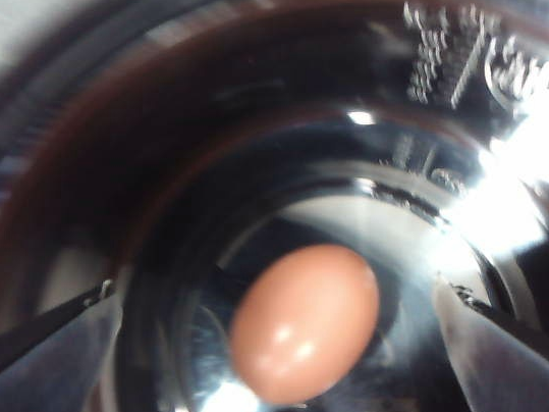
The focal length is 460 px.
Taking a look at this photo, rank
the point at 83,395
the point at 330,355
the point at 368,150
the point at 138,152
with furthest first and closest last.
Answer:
1. the point at 368,150
2. the point at 138,152
3. the point at 330,355
4. the point at 83,395

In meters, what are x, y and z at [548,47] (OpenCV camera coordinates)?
(0.073, -0.042, 0.122)

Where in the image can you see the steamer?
[497, 197]

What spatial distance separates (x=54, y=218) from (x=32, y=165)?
0.019m

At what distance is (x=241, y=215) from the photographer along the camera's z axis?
20.3cm

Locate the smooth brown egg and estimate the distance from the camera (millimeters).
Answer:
(304, 321), 140 millimeters

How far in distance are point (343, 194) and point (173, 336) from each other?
0.312ft

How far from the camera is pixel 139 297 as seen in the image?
0.180 metres

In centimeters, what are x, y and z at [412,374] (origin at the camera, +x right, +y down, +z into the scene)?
(5.6, 6.8, 18.6)

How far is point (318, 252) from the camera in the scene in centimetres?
15.5

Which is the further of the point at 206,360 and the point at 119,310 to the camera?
the point at 206,360

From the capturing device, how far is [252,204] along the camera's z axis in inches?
7.96

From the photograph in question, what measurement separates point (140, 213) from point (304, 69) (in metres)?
0.081

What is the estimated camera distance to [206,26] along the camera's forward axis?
140mm

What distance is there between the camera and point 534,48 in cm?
12.4

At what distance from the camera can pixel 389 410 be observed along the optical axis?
0.598 feet

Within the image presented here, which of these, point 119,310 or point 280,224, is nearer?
point 119,310

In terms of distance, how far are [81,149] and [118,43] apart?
0.035 metres

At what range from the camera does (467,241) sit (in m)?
0.195
